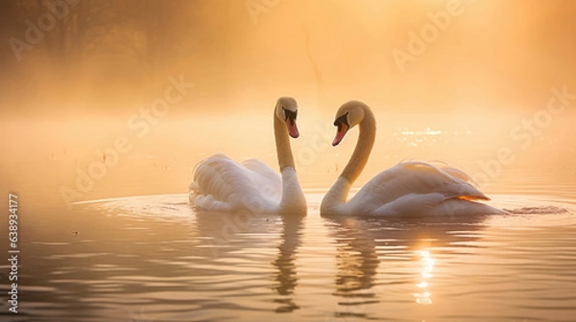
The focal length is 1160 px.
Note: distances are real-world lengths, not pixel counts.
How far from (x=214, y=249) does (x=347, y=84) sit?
189 ft

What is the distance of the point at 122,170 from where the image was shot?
24.8m

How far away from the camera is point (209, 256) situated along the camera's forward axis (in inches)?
422

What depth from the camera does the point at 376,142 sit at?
36.7 meters

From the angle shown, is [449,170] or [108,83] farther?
[108,83]

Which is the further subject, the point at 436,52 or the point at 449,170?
the point at 436,52

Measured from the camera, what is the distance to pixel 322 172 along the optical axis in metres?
23.7

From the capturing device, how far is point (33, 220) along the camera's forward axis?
551 inches

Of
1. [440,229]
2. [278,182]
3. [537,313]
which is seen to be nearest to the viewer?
[537,313]

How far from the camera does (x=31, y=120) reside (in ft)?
168

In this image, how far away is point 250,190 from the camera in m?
14.8

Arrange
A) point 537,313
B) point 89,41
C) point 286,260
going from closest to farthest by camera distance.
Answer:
point 537,313 < point 286,260 < point 89,41

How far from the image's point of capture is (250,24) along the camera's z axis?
214 feet

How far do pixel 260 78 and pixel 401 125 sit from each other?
13.9m

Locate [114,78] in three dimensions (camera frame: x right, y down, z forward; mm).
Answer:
(-8808, -4221, 59000)

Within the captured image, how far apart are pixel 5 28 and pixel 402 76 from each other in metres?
29.8

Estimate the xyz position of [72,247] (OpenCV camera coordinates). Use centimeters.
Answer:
(-213, 86, 1148)

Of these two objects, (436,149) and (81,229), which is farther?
(436,149)

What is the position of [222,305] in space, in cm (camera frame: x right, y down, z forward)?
(-47, 103, 825)

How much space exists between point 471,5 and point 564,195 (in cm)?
6371

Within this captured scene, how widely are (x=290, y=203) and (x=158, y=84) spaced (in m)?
42.2

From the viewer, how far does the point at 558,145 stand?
33875 millimetres

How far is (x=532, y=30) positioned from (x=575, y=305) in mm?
71232
